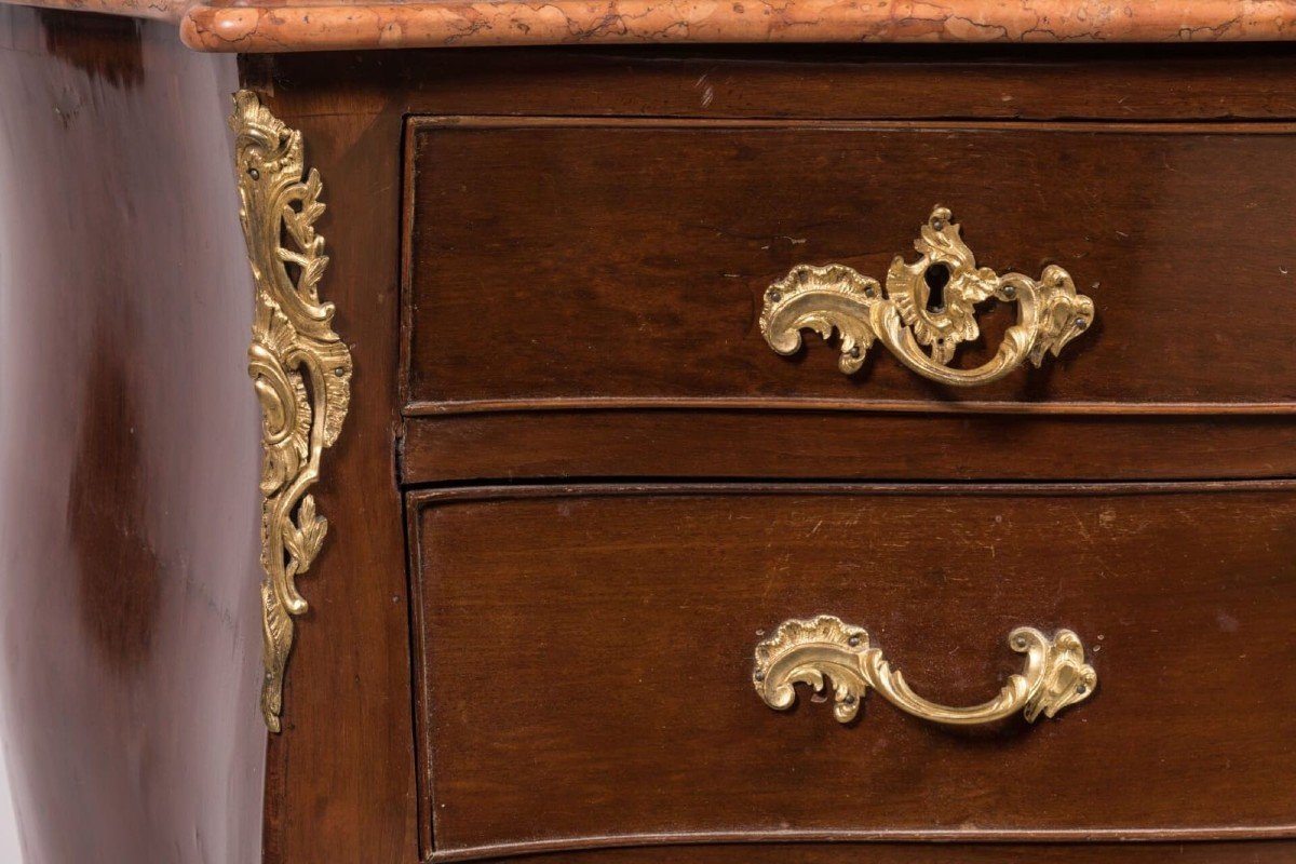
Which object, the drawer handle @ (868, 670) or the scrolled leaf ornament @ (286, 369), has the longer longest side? scrolled leaf ornament
